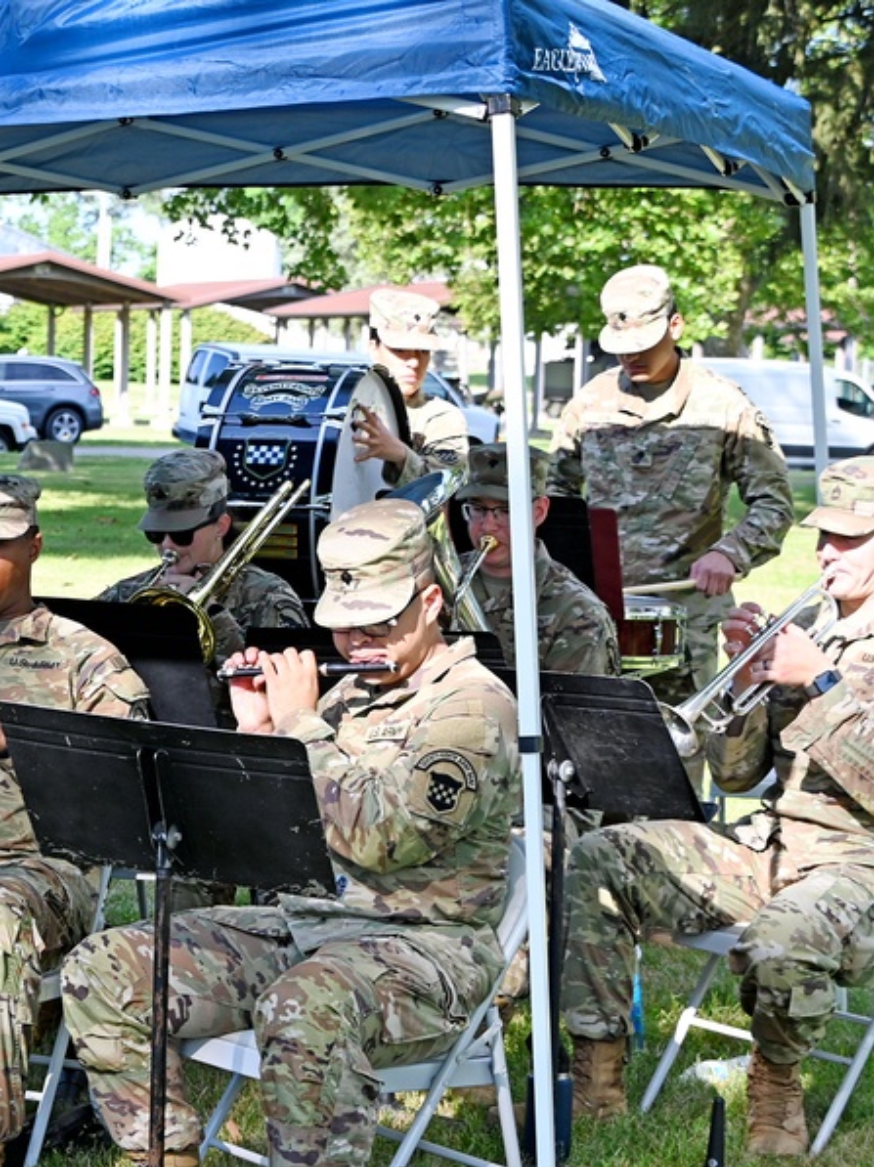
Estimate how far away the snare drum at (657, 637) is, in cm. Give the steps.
Edge pixels: (648, 596), (648, 678)
Physical span ≈ 26.1 cm
Span in the image = 678 - 596 = 82 px
Focal length ≈ 2170 px
Distance from the camera = focal length × physical span / span in the image = 2170 × 26.1 / 82 = 690.7 cm
